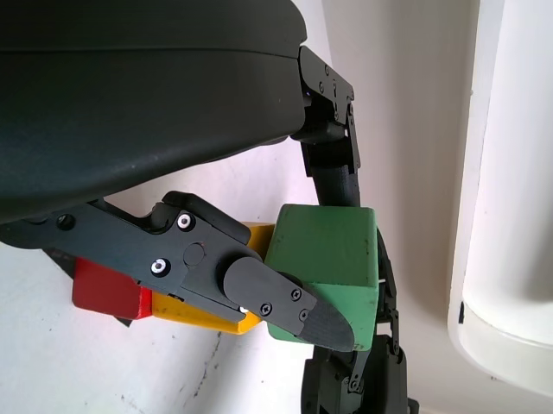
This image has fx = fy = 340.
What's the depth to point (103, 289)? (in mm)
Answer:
147
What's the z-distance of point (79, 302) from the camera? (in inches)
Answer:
5.9
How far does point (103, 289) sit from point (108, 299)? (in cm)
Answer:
0.5
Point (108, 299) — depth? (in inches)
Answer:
5.7
